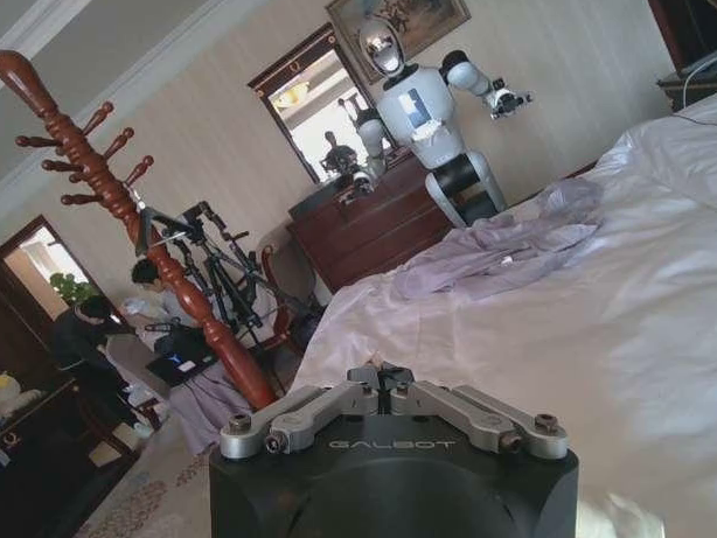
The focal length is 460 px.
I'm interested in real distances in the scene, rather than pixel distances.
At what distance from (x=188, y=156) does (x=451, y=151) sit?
260.2cm

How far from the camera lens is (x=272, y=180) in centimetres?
370.7

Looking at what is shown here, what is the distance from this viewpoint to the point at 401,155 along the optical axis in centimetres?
303.3

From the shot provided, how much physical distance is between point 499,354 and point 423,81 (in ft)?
4.253

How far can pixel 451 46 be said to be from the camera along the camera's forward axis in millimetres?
3190

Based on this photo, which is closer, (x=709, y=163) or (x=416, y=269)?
(x=709, y=163)

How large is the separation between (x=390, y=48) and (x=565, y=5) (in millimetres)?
2004

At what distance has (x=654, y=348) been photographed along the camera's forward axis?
2.048 ft

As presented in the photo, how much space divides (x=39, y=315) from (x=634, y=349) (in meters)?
5.335

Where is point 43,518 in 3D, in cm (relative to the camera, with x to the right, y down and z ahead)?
(-211.1, 167.8, 302.0)

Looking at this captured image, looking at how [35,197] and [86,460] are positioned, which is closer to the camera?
[86,460]

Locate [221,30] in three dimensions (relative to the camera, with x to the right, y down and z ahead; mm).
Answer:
(-1019, -1771, 3371)

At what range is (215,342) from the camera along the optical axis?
1.438 m

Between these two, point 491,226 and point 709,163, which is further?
point 491,226

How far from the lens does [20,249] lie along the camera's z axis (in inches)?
175.10

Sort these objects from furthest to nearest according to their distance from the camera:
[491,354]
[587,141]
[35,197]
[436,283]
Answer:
[35,197] > [587,141] > [436,283] > [491,354]

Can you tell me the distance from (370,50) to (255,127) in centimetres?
204.8

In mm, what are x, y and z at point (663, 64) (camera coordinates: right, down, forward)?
(2013, -1350, 3013)

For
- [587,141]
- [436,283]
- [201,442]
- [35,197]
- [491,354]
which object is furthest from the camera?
[35,197]

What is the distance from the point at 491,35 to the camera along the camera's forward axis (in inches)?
123.02

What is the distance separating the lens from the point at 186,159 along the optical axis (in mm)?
3760

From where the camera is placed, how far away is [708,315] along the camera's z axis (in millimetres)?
619

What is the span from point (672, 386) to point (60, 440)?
4032mm
